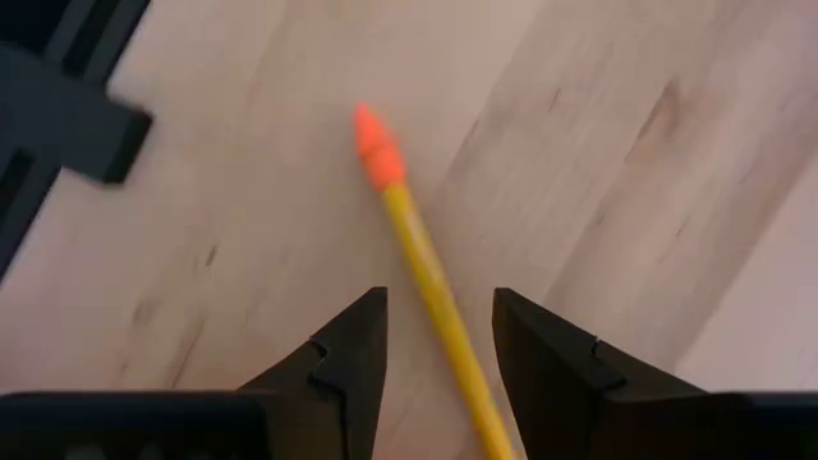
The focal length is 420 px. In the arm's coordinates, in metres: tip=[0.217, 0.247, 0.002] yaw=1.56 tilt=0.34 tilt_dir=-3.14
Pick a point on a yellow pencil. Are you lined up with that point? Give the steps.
Yellow pencil: pixel (381, 160)
Going straight down, the gripper lands at: (442, 296)
Gap right in the image ≈ -0.018 m
Gap up in the image ≈ 0.040 m
Image right, in the arm's axes = (cos(yaw), sin(yaw)) = (cos(1.56), sin(1.56)) = (0.011, 1.000)
Image up, in the arm's axes = (-sin(yaw), cos(yaw)) = (-1.000, 0.011)
Move = gap right × image right + gap up × image up = -0.018 × (0.011, 1.000) + 0.040 × (-1.000, 0.011) = (-0.040, -0.018) m
Goal = tip + move = (0.217, 0.247) + (-0.040, -0.018) = (0.177, 0.229) m
Distance to move = √((-0.040)² + (-0.018)²) = 0.044 m
Lined up (within 0.02 m)? 0.044 ≥ 0.02, so no
